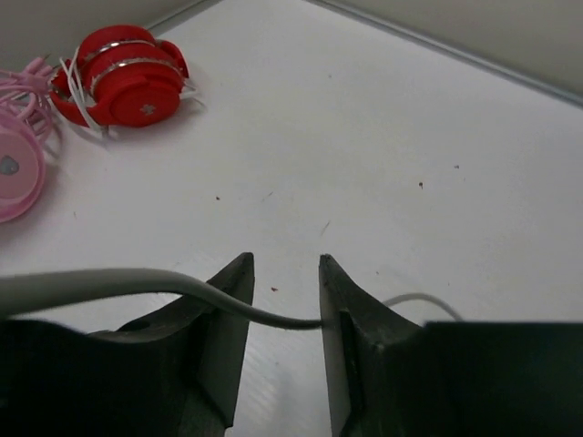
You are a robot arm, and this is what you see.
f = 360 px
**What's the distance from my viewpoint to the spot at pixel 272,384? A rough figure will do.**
~0.25 meters

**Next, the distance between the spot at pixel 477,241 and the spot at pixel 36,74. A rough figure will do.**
~0.48 meters

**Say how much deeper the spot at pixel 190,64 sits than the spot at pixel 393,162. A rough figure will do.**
~0.10 meters

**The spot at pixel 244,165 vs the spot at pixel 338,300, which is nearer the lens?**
the spot at pixel 338,300

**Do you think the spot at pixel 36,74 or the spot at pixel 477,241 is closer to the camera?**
the spot at pixel 477,241

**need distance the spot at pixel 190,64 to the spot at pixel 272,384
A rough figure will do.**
~0.40 meters

